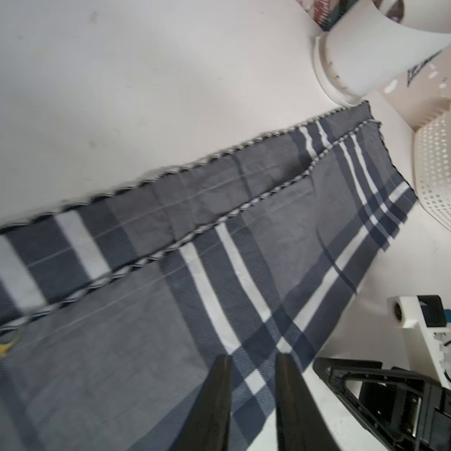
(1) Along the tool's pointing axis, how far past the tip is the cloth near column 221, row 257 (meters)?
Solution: 0.145
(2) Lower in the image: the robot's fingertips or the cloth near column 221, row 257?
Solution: the robot's fingertips
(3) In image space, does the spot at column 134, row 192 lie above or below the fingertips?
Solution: above
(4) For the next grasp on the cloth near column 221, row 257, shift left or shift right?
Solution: left
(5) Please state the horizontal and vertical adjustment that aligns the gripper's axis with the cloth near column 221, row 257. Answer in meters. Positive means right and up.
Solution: (-0.035, -0.055)
